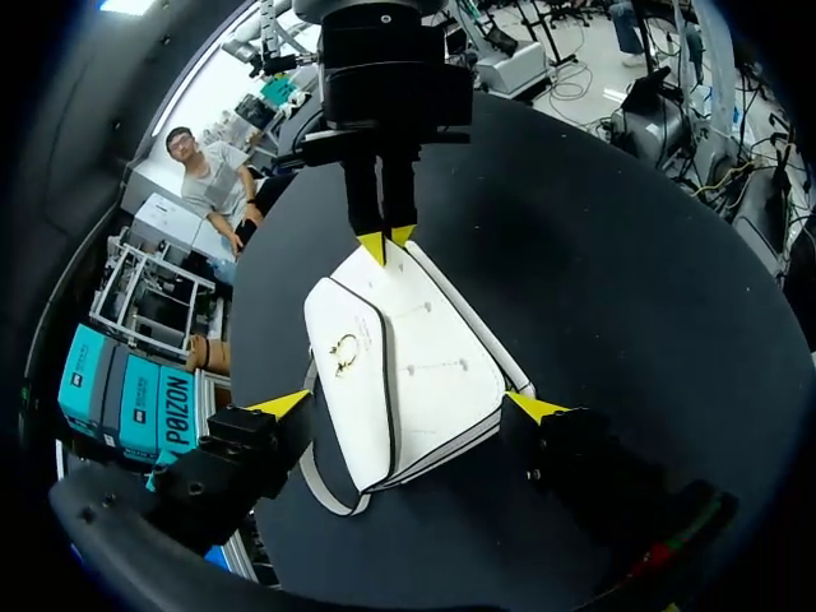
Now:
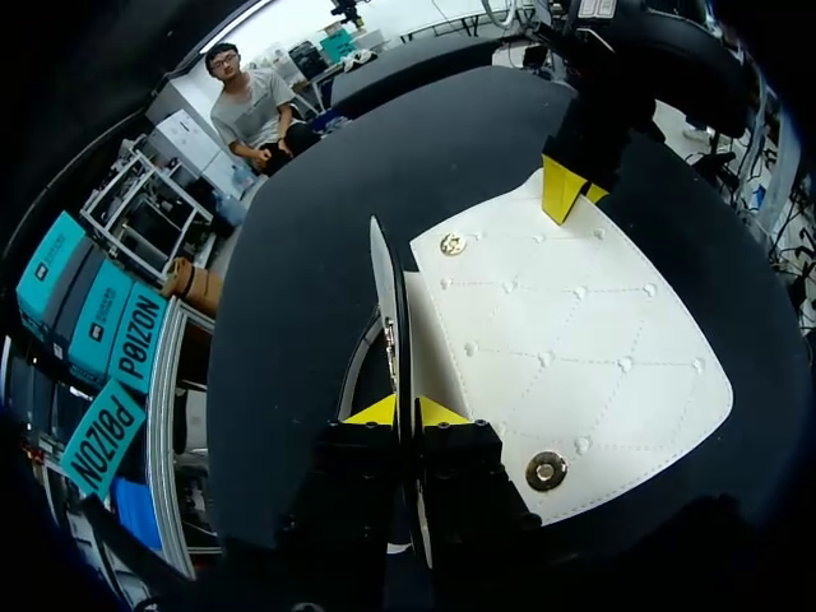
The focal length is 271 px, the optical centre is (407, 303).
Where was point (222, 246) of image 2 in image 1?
[230, 309]
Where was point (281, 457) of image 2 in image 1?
hidden
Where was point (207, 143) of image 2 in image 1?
[187, 217]
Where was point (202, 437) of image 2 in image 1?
hidden
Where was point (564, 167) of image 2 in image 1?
[360, 229]
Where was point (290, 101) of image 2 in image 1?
[245, 162]
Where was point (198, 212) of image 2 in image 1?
[199, 284]
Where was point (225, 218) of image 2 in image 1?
[226, 283]
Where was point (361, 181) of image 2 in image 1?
[298, 246]
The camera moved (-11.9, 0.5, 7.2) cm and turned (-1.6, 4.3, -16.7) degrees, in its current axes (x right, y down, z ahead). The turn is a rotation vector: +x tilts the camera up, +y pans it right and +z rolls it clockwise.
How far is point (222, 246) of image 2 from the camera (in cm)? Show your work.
In image 1: (230, 309)
Lens distortion: too large to triangulate
Estimated depth: about 291.2 cm
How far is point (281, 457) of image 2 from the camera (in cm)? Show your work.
In image 1: hidden, so can't triangulate
Estimated depth: about 20.0 cm
